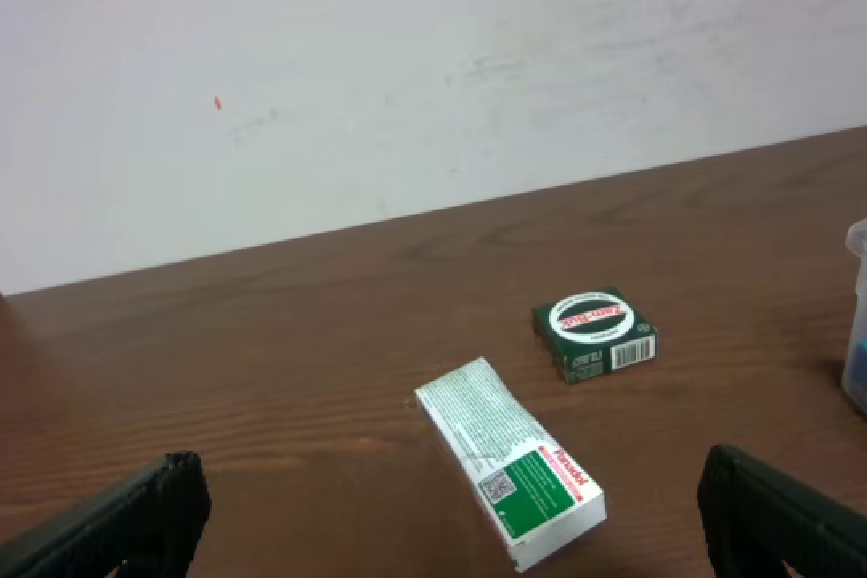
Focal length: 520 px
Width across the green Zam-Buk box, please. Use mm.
Probably around 65 millimetres.
